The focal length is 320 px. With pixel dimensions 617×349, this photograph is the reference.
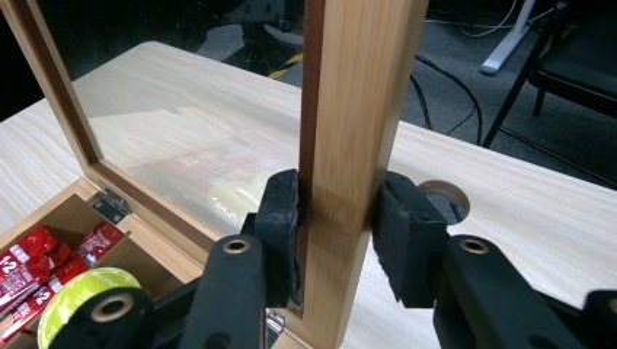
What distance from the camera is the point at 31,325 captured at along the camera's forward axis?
17.6cm

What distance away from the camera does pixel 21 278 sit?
0.618 feet

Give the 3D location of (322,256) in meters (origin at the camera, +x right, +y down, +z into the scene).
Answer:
(0.005, 0.027, 0.105)

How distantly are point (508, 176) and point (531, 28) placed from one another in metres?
1.800

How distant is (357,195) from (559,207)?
0.912 feet

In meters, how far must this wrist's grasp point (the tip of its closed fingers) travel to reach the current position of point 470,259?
0.055

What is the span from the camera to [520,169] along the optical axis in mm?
302

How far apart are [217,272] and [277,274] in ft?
0.064

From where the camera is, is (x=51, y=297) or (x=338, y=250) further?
(x=51, y=297)

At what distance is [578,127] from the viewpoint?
118.9 centimetres

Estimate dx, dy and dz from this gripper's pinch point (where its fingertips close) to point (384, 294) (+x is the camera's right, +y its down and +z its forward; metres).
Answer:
(0.050, 0.085, 0.127)

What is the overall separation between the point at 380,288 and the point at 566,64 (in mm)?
834

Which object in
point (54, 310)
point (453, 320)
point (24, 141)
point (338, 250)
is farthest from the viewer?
point (24, 141)

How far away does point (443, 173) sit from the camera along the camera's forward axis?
0.308 metres

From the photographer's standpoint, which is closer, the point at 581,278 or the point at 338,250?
the point at 338,250

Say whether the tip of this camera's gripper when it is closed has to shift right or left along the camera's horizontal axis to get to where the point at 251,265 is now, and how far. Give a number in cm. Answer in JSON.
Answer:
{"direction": "left", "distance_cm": 2.0}

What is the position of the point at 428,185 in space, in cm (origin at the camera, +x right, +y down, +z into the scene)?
(11.5, 1.1, 30.2)

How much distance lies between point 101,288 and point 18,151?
33.3 cm

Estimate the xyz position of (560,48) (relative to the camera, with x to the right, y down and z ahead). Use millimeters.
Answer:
(634, -315, 787)

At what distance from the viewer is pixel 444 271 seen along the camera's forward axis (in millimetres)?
71

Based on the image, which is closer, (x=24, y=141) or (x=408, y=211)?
(x=408, y=211)

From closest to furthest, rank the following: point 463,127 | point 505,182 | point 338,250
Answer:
point 338,250 < point 505,182 < point 463,127

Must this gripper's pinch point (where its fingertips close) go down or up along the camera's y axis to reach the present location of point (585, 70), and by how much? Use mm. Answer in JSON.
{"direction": "up", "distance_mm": 247}

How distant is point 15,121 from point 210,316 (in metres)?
0.558

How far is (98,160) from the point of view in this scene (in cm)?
24.9

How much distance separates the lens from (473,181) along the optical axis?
298 millimetres

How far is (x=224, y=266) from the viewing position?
0.061 m
